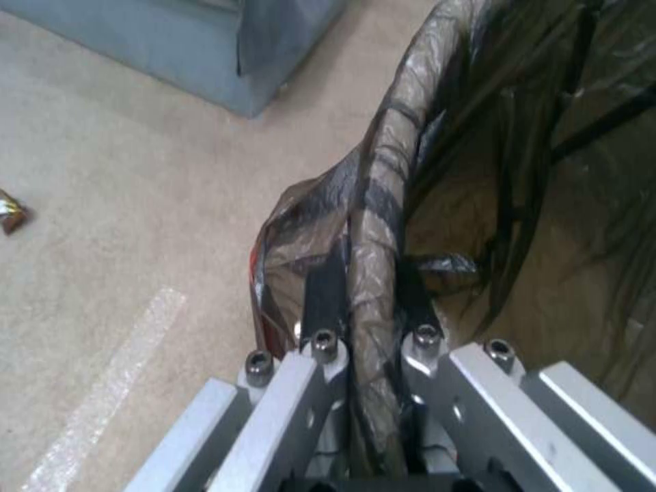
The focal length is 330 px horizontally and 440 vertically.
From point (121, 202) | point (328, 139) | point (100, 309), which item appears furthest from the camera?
point (328, 139)

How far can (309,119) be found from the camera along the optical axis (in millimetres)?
723

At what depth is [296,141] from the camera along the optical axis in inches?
26.91

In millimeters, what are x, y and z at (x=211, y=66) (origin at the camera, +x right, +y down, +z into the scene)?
(-232, -272, 659)

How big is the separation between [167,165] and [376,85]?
1.646ft

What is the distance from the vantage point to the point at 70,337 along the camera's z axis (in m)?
0.43

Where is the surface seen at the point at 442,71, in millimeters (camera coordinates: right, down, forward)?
(48, -56, 140)

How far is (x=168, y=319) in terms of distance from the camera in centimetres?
46.1

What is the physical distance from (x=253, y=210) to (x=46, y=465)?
35.9 cm

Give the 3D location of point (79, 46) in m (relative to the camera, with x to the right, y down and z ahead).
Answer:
(-0.600, -0.368, 0.795)

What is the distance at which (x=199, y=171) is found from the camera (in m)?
0.61

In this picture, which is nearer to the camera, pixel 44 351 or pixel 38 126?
pixel 44 351

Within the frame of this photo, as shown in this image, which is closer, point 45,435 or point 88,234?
point 45,435

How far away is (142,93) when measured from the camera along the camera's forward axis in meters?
0.72

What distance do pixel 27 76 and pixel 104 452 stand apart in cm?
69.3

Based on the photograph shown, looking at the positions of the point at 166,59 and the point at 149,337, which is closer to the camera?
the point at 149,337

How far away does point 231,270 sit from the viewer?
0.51m

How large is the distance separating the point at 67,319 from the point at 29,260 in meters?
0.11

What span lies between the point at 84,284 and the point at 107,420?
0.17m

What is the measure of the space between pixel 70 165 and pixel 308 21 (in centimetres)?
47.5

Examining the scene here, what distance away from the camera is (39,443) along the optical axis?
0.37 meters

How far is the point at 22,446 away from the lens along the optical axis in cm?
36.8

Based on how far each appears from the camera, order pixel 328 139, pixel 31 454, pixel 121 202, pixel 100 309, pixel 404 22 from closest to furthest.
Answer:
pixel 31 454 < pixel 100 309 < pixel 121 202 < pixel 328 139 < pixel 404 22
